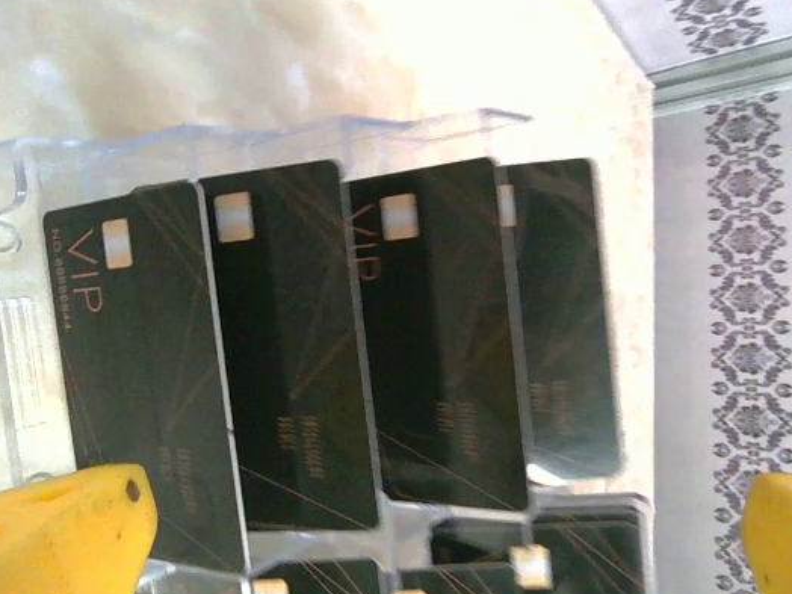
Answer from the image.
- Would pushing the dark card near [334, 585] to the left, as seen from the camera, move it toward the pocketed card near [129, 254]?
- yes
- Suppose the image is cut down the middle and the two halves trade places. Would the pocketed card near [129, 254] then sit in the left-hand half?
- no
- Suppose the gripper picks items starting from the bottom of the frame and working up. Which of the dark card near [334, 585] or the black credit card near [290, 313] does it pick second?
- the black credit card
